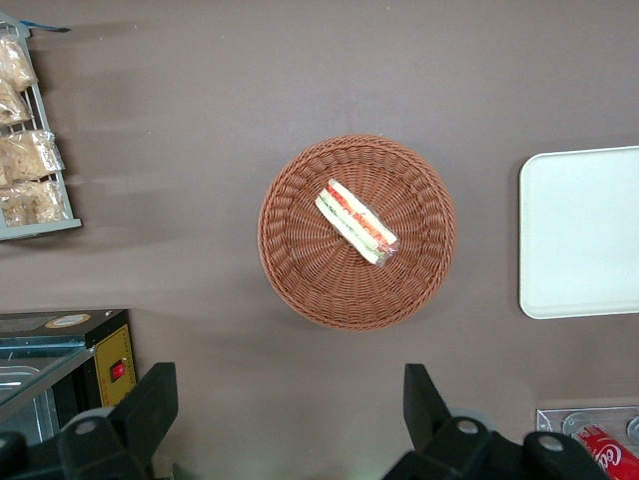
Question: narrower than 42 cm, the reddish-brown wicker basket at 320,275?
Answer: yes

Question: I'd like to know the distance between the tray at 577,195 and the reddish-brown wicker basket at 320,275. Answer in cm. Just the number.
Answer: 42.3

